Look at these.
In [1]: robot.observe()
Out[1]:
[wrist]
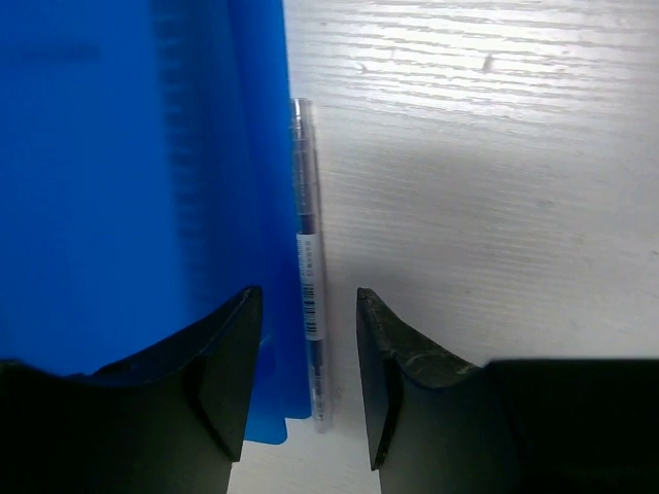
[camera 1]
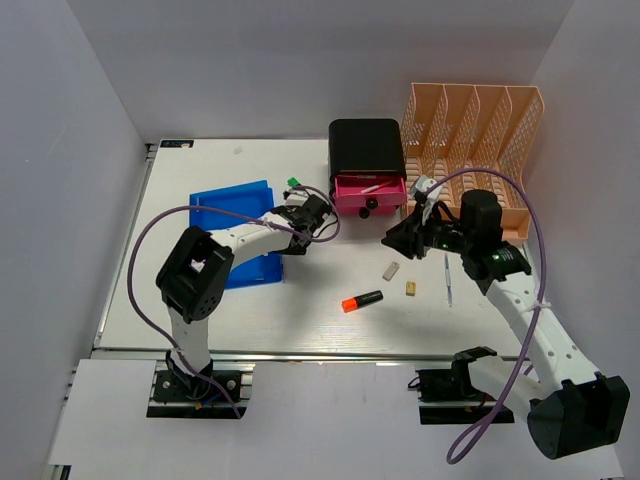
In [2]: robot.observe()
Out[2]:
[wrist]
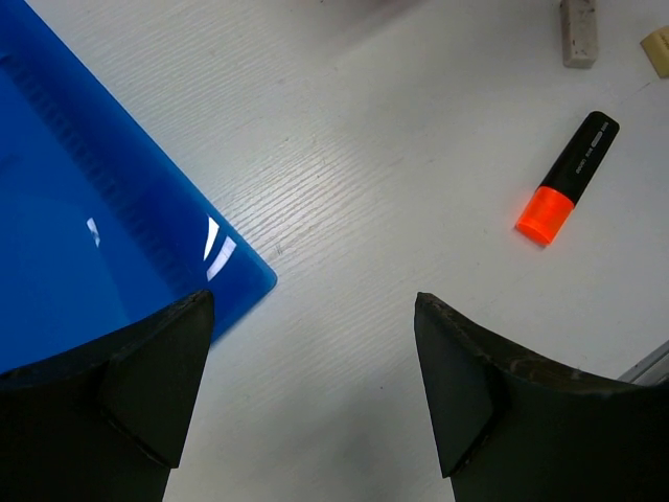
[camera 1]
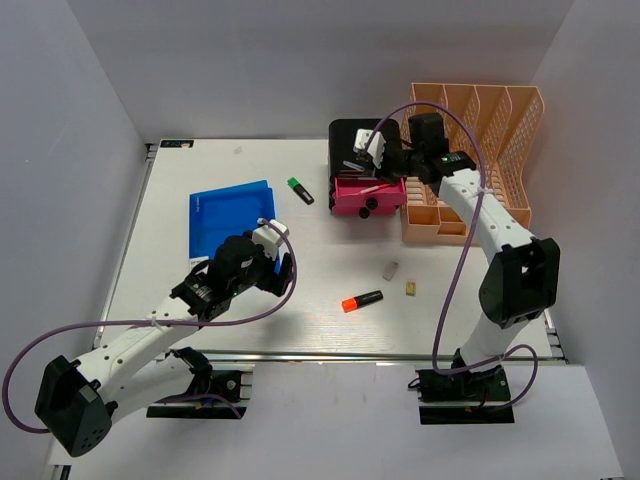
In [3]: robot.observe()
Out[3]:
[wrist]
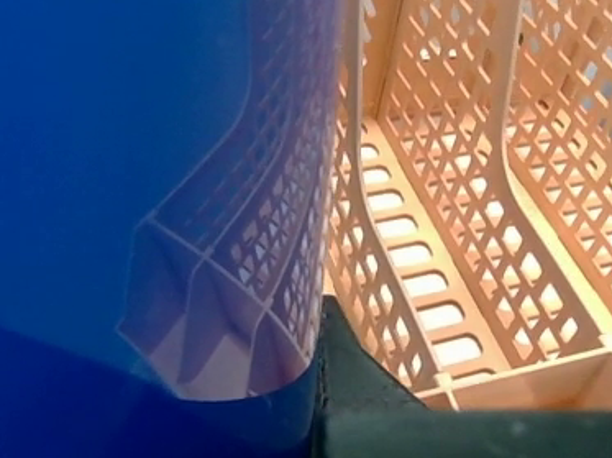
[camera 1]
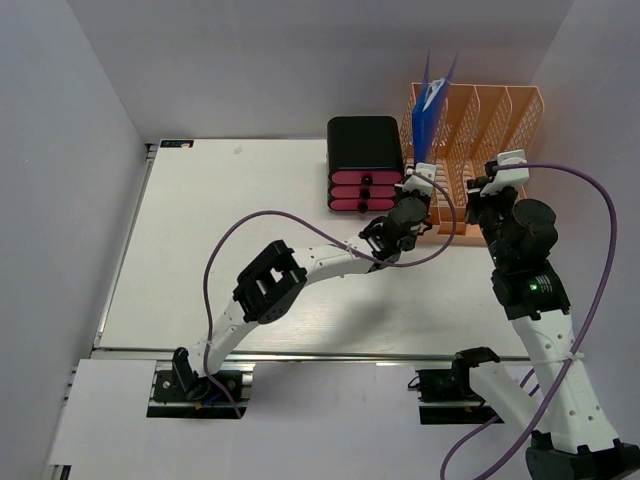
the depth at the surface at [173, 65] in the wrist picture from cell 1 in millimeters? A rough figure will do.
151 millimetres.
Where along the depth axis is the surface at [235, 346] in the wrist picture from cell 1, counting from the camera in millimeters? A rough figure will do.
102 millimetres.
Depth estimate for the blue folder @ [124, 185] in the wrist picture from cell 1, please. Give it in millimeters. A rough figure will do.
174 millimetres.
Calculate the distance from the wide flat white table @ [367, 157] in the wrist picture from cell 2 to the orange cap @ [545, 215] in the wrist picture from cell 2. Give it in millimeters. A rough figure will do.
126 millimetres.
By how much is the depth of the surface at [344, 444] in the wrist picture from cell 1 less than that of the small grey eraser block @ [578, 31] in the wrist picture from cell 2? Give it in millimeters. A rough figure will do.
96 millimetres.
